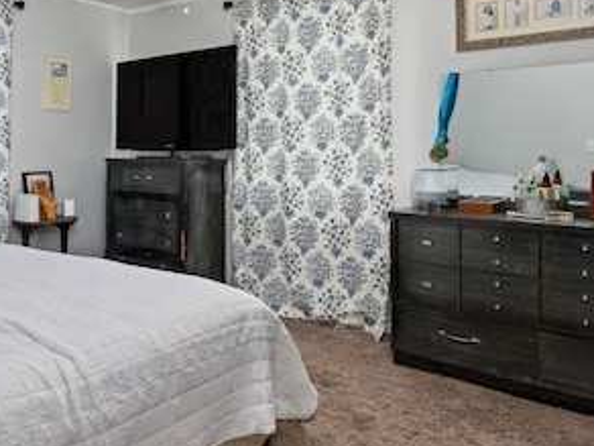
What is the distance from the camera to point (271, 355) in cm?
242

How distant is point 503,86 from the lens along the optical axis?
3.62 meters

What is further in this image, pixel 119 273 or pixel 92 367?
pixel 119 273

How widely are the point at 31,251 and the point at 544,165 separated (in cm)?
283

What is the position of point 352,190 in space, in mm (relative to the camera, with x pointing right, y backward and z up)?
(349, -4127, 240)

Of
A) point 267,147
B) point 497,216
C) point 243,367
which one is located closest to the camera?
point 243,367

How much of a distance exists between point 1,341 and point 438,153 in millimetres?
2867

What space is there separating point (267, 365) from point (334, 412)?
2.41ft

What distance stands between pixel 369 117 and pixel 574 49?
118 cm

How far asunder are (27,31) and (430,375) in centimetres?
374

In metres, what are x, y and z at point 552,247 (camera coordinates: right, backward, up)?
(1.18, -3.16, -0.09)

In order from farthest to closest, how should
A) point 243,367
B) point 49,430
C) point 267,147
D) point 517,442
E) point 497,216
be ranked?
point 267,147 → point 497,216 → point 517,442 → point 243,367 → point 49,430

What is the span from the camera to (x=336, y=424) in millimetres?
2840

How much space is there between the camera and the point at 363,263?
413 centimetres

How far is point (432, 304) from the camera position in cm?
353

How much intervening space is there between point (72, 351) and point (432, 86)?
299cm

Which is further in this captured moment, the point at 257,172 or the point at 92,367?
the point at 257,172

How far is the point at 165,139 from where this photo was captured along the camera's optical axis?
467 centimetres

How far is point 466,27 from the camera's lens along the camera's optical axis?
3.73 m

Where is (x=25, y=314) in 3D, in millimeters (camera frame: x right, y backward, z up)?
(-927, -1877, -318)

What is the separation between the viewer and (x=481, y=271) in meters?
3.35

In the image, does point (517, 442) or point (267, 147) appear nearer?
point (517, 442)

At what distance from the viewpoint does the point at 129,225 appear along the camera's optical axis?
4.69 metres
